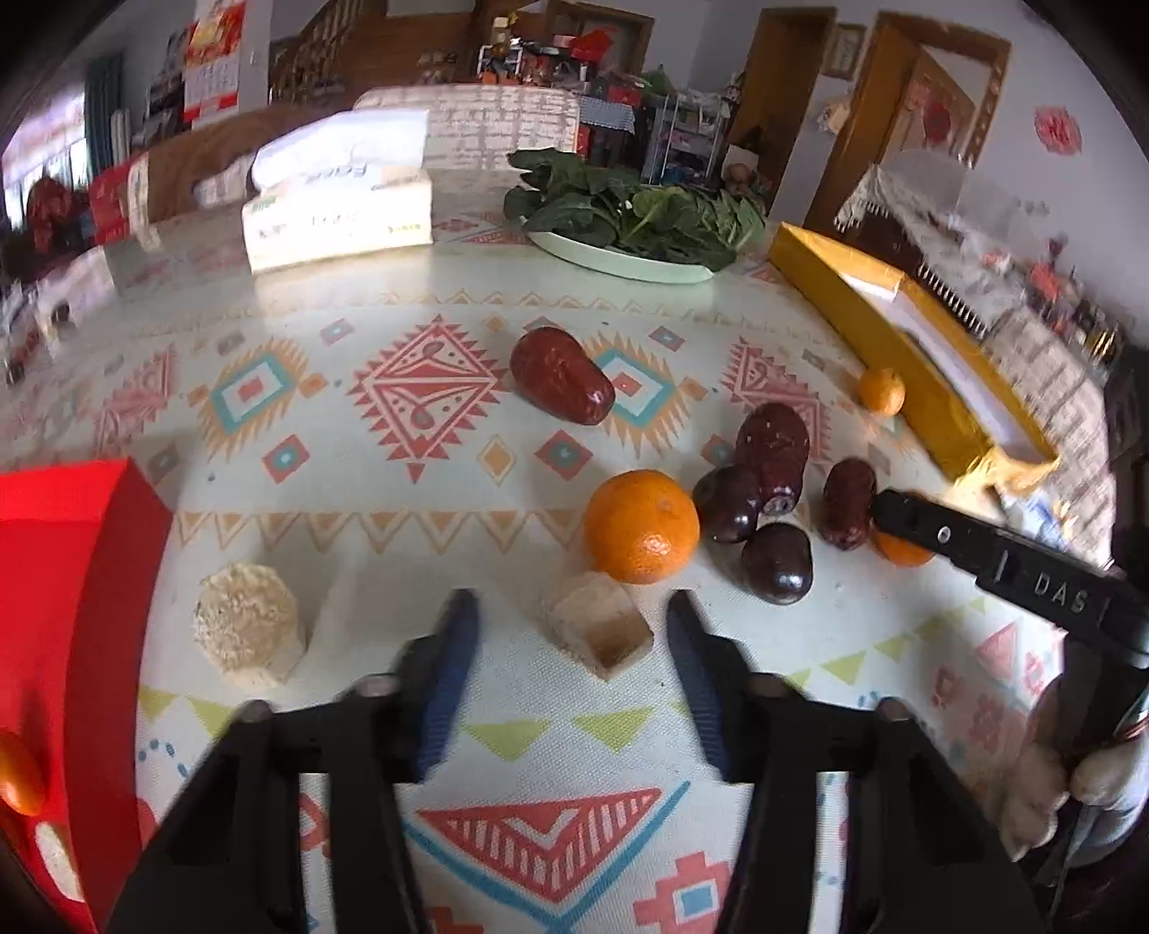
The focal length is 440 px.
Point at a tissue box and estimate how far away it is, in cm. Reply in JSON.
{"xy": [349, 209], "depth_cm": 22.6}
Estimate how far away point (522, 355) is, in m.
0.173
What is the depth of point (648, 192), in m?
0.264
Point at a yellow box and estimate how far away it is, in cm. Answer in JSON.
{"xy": [811, 261], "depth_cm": 32.0}
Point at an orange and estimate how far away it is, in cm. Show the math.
Pixel: (640, 523)
Edge pixels: (586, 545), (694, 509)
Apparent span = √((694 − 586)² + (545 − 509)²) = 114 px
Actual span ≈ 3.4 cm
Distance = focal length × actual span ÷ apparent span = 440 × 3.4 ÷ 114 = 13.1 cm
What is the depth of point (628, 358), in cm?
22.1
